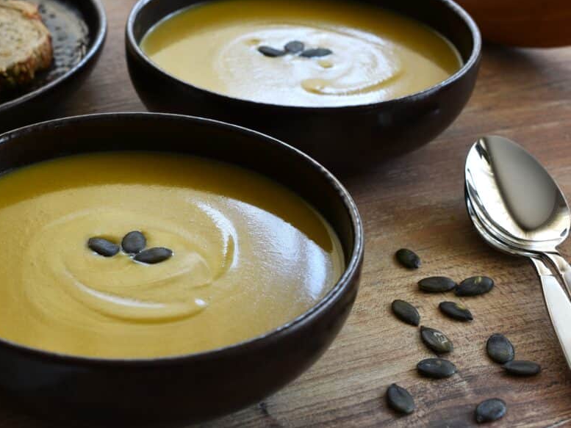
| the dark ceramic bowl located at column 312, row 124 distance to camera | 58 cm. |
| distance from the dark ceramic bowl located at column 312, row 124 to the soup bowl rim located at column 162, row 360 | 17 cm. |
